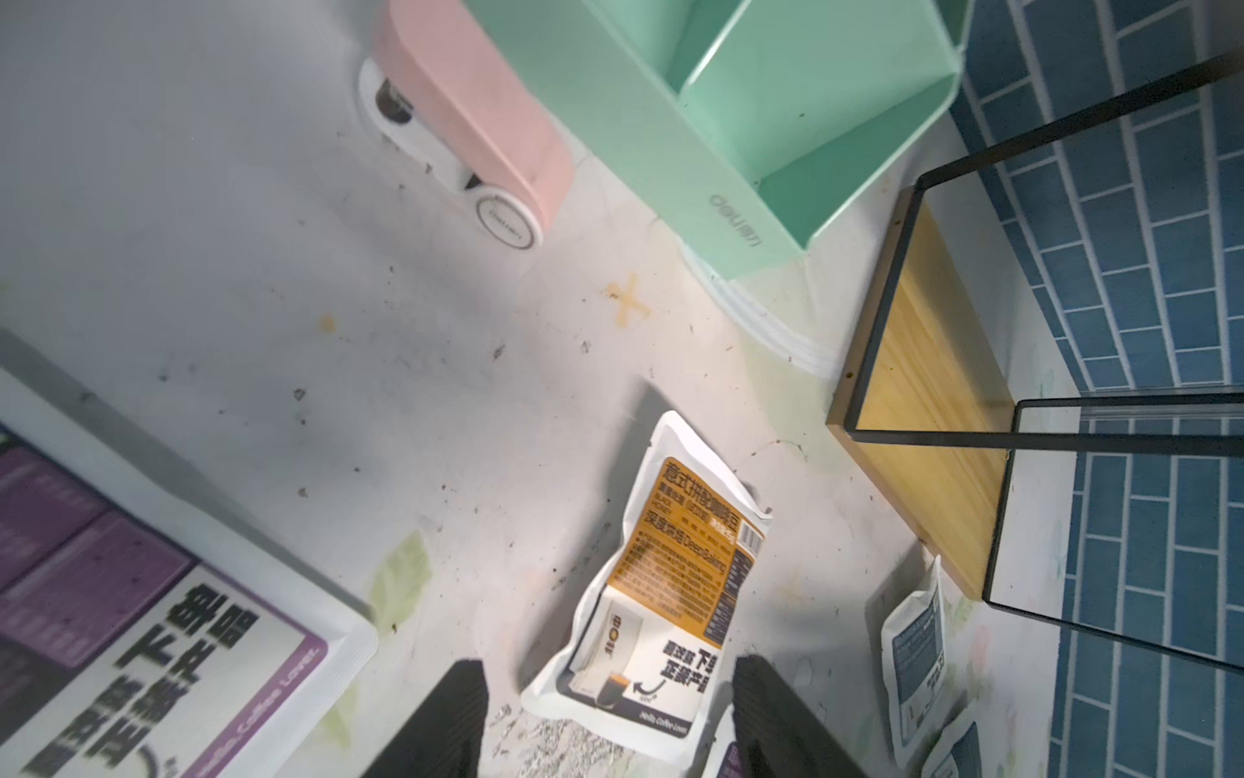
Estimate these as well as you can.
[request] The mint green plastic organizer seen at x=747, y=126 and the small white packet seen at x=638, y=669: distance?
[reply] 233 millimetres
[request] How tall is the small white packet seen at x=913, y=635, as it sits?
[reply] 17 millimetres
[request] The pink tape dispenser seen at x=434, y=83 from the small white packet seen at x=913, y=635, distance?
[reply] 399 millimetres
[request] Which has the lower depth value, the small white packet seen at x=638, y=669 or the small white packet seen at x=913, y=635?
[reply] the small white packet seen at x=638, y=669
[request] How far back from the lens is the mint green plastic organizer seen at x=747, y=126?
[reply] 207 millimetres
